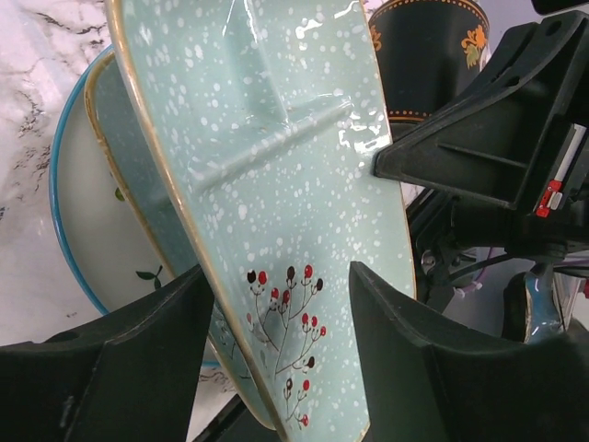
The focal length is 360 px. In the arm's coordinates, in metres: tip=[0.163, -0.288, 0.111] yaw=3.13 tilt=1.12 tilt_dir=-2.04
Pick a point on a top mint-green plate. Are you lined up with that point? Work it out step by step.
Top mint-green plate: at (256, 96)
Spot straight below the gripper: (280, 270)
Error right in the image ≈ -0.016 m
Error up in the image ≈ 0.068 m
Image right, in the arm's axes = (cos(yaw), sin(yaw)) = (cos(3.13), sin(3.13)) = (-1.000, 0.012)
Image up, in the arm's axes = (-sin(yaw), cos(yaw)) = (-0.012, -1.000)
Move = error right × image right + error up × image up = -0.016 × (-1.000, 0.012) + 0.068 × (-0.012, -1.000) = (0.015, -0.068) m
Goal = tip + move = (0.163, -0.288) + (0.015, -0.068) = (0.178, -0.356) m
Length of the move = √(0.015² + (-0.068)²) = 0.070 m
Lined up (within 0.02 m)? 0.070 ≥ 0.02, so no
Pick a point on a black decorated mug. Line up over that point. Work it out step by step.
Black decorated mug: at (430, 41)
Spot straight below the gripper: (280, 270)
Error right in the image ≈ 0.143 m
Error up in the image ≈ 0.158 m
Image right, in the arm's axes = (cos(yaw), sin(yaw)) = (cos(3.13), sin(3.13)) = (-1.000, 0.012)
Image up, in the arm's axes = (-sin(yaw), cos(yaw)) = (-0.012, -1.000)
Move = error right × image right + error up × image up = 0.143 × (-1.000, 0.012) + 0.158 × (-0.012, -1.000) = (-0.145, -0.156) m
Goal = tip + move = (0.163, -0.288) + (-0.145, -0.156) = (0.018, -0.444) m
Length of the move = √((-0.145)² + (-0.156)²) = 0.213 m
Lined up before moving (within 0.02 m)? 0.213 ≥ 0.02, so no
